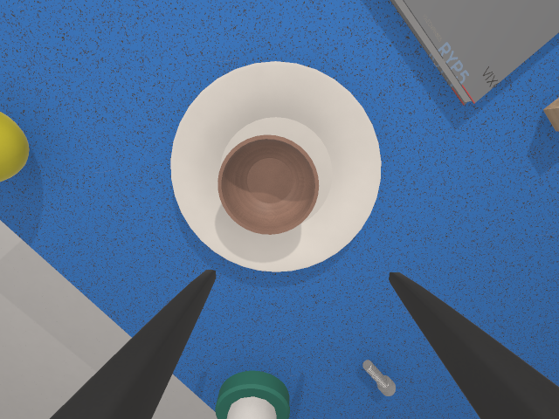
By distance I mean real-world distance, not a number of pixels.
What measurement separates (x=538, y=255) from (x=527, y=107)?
0.150 metres

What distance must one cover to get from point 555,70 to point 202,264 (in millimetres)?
362

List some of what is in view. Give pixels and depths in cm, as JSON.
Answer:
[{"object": "bowl", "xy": [268, 184], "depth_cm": 22.9}, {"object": "plate", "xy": [294, 117], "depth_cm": 21.5}, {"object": "bolt", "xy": [380, 379], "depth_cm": 28.6}]

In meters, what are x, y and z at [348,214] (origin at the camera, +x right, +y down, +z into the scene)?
(0.065, 0.004, 0.232)

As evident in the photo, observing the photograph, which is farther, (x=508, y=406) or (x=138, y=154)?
(x=138, y=154)

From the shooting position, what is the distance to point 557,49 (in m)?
0.203

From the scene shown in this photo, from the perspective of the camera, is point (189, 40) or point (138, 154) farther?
point (138, 154)

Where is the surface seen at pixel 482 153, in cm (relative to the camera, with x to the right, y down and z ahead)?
(18.5, -5.1, 22.7)

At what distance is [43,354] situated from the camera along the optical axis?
51.37 inches

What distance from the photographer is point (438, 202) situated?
241 millimetres

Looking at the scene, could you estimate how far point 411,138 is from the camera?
0.735 ft

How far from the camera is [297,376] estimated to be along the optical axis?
305mm

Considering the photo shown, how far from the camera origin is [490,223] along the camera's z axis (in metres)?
0.246

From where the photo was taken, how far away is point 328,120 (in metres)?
0.211

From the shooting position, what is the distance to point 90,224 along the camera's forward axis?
0.251 metres

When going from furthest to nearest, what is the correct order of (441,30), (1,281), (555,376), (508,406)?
(1,281) > (555,376) > (441,30) > (508,406)

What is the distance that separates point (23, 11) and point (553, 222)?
50.7cm

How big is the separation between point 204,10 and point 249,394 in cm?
38.3
